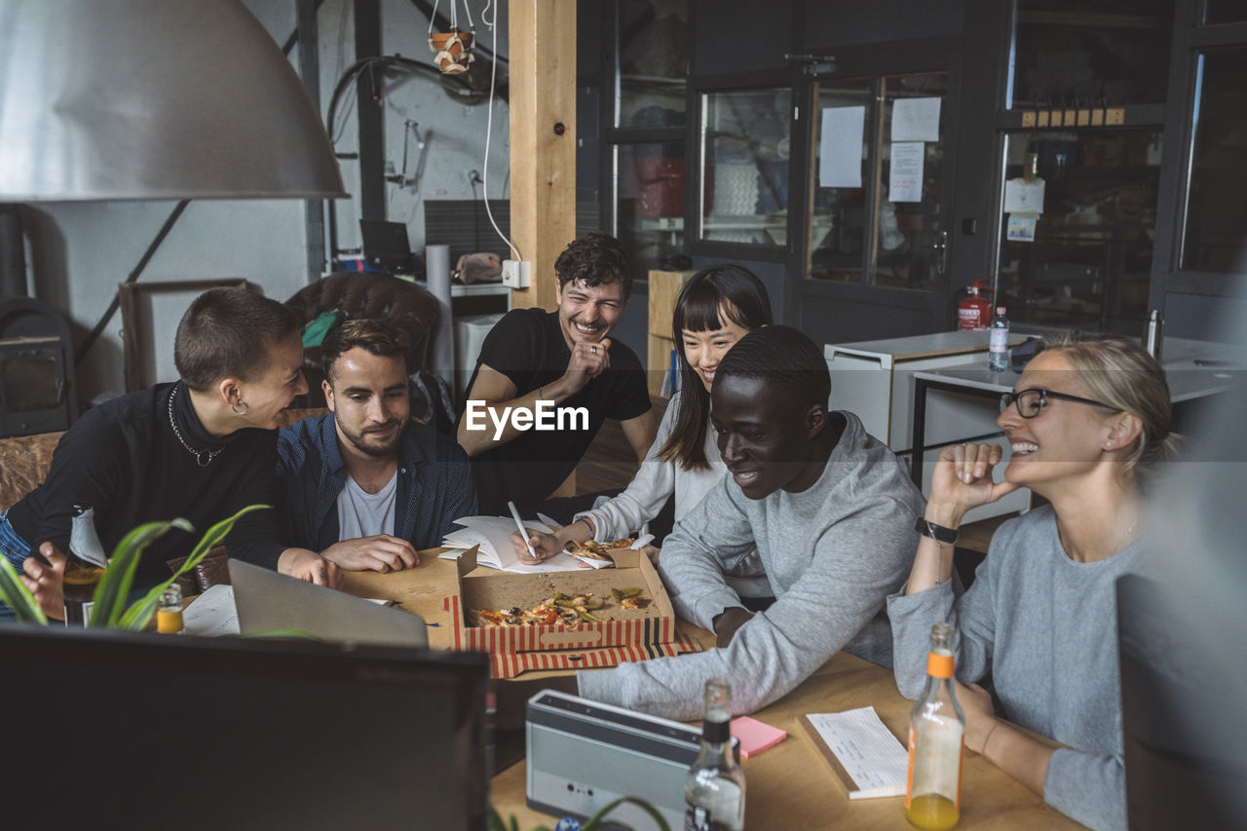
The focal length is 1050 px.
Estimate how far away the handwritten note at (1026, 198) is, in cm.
502.7
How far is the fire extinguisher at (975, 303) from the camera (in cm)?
503.1
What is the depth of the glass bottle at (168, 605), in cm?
135.6
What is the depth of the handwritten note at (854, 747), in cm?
139.2
